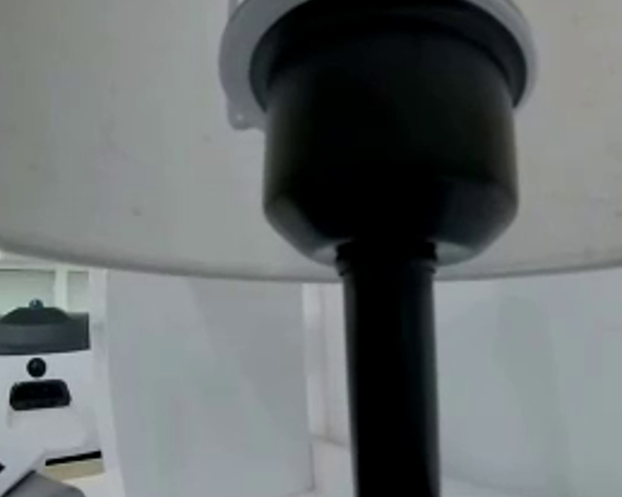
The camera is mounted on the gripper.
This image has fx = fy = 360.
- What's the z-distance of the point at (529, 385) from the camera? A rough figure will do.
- 24cm.
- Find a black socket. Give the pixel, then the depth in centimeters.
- (395, 111), 8cm
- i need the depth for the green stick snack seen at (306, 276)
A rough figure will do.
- This photo doesn't show any green stick snack.
